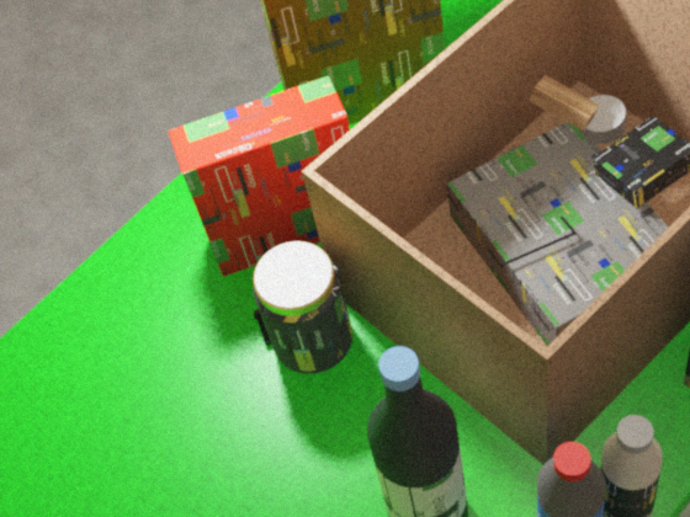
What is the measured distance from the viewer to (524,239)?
130.8cm

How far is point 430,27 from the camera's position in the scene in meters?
1.413

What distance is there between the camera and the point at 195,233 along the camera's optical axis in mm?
1449

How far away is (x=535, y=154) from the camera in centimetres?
136.6

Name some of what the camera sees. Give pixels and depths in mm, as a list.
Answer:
- box (529,219): 1321 mm
- jar (303,307): 1222 mm
- bottle (631,473): 1097 mm

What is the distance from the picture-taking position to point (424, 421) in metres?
1.031

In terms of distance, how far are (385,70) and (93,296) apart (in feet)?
1.355

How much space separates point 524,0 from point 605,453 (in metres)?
0.471

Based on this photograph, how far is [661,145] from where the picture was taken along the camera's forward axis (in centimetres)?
130.5

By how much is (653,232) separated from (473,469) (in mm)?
301

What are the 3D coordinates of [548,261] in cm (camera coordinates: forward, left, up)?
(129.0, -20.5, -0.3)

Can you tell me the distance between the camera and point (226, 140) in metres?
1.269

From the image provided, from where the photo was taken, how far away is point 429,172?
1.361 m

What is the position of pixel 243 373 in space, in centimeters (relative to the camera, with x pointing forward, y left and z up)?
(134.1, 10.6, -12.1)
